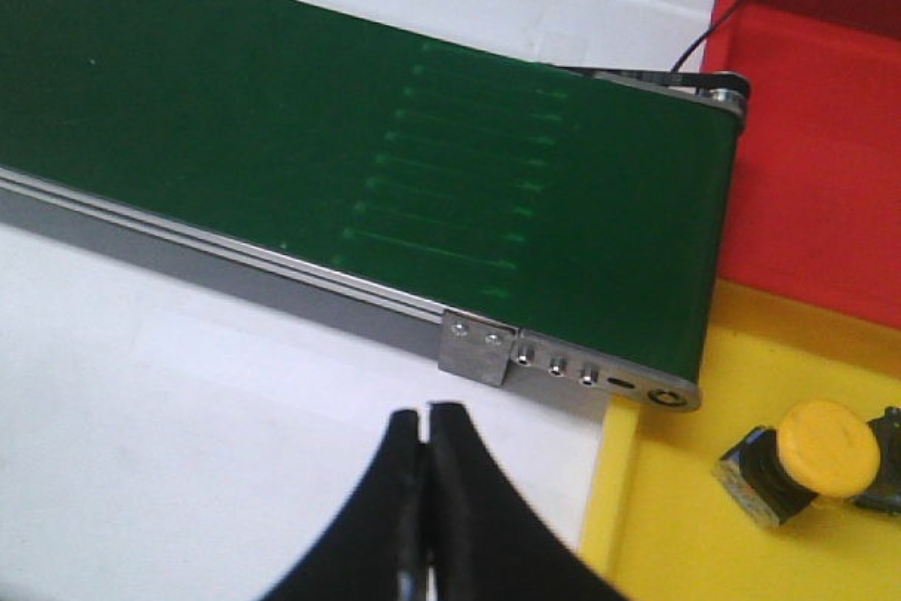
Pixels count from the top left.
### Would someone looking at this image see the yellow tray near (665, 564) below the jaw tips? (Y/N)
Y.

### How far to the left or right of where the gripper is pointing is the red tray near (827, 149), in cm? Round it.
24 centimeters right.

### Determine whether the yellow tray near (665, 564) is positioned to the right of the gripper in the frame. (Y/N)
Y.

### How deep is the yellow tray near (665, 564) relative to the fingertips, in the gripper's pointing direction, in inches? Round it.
7 inches.

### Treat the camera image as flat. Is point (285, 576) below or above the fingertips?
Below.

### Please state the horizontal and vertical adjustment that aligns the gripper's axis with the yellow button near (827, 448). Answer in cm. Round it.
15 centimeters right / 10 centimeters down.

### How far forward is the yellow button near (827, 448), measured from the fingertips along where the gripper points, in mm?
147 millimeters.

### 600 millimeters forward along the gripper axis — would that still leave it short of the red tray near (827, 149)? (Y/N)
N.

